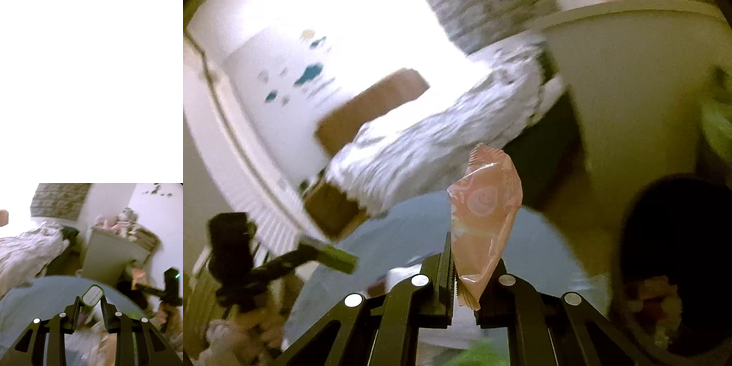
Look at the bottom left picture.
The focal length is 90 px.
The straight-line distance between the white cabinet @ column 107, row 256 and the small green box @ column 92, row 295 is 25.2 inches.
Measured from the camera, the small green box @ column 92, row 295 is 3.7 inches away.
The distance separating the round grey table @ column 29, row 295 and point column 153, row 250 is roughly 37.6 inches.
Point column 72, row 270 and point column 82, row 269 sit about 22.1 inches from each other.
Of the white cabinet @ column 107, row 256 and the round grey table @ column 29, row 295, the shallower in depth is the round grey table.
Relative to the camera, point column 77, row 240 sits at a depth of 66.5 inches.
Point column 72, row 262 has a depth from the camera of 57.5 inches.
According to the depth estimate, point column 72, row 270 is 50.9 inches from the camera.
